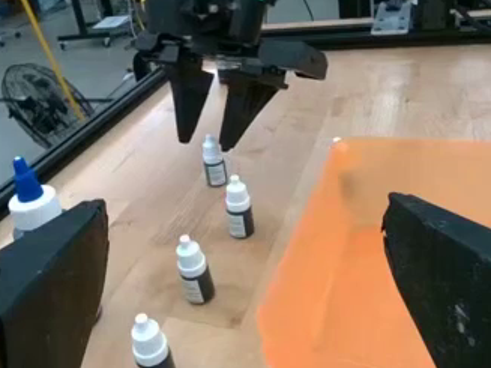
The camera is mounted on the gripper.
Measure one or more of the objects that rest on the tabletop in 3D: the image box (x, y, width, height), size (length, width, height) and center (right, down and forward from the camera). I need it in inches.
1. small white dropper bottle: [176, 234, 39, 71]; [0.7, 0.5, 1.7]; [-1.2, 2.3, 12.4] in

